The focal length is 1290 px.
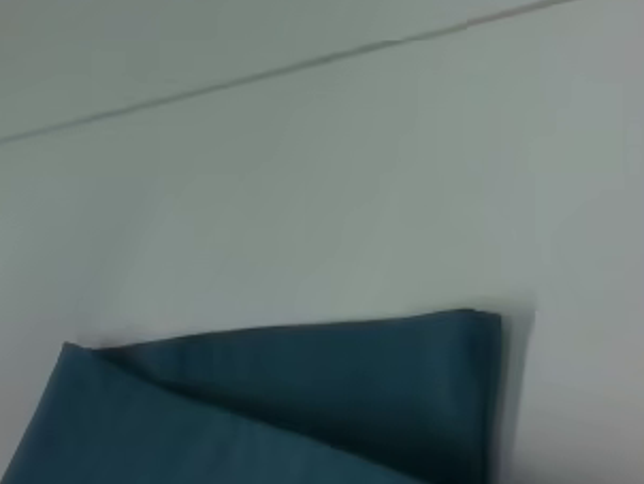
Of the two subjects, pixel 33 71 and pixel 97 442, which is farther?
pixel 33 71

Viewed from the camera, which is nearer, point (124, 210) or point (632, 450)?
point (632, 450)

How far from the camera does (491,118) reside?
482 millimetres

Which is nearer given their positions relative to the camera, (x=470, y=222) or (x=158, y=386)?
(x=470, y=222)

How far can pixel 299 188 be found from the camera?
1.751 ft

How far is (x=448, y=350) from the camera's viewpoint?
17.39 inches

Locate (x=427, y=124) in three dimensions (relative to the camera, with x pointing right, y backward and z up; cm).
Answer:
(4.1, -50.1, 4.5)

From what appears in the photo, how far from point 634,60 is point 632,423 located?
0.127 meters

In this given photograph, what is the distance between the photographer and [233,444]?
0.490 m

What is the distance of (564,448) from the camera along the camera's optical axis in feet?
1.339

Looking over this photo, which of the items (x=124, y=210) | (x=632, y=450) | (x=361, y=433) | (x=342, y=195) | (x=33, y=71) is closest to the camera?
(x=632, y=450)

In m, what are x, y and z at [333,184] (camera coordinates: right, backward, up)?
(0.005, -0.521, 0.023)

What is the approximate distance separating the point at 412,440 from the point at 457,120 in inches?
4.93

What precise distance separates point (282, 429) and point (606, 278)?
0.427 feet

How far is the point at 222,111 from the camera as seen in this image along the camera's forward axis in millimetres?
590

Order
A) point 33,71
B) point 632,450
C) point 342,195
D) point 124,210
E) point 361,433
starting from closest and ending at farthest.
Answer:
point 632,450, point 361,433, point 342,195, point 124,210, point 33,71

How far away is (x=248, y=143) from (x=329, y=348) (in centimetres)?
12.3

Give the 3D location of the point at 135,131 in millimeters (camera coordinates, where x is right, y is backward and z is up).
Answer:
(-92, -630, 54)

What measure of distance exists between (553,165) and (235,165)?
0.163m

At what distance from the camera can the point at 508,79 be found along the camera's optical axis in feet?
1.586

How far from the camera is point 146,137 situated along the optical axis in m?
0.623

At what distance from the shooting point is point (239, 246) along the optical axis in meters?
0.544

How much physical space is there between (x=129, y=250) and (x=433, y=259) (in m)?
0.179
